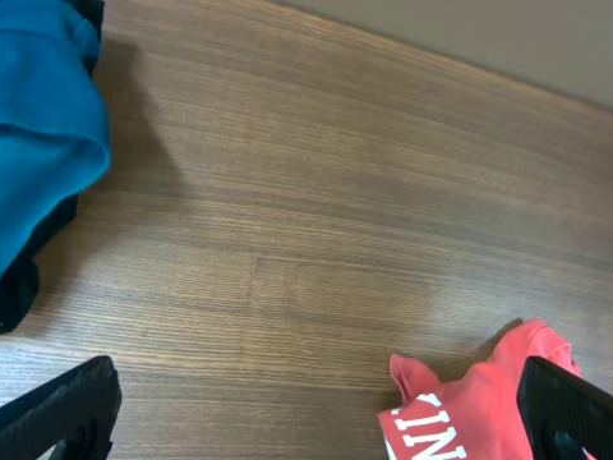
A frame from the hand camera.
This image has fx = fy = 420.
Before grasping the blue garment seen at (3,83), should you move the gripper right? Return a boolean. False
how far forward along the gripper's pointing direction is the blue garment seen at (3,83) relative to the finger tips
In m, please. 0.175
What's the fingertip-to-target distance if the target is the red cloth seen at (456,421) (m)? 0.281
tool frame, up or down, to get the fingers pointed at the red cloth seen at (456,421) down
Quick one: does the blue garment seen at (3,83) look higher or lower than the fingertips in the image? Higher
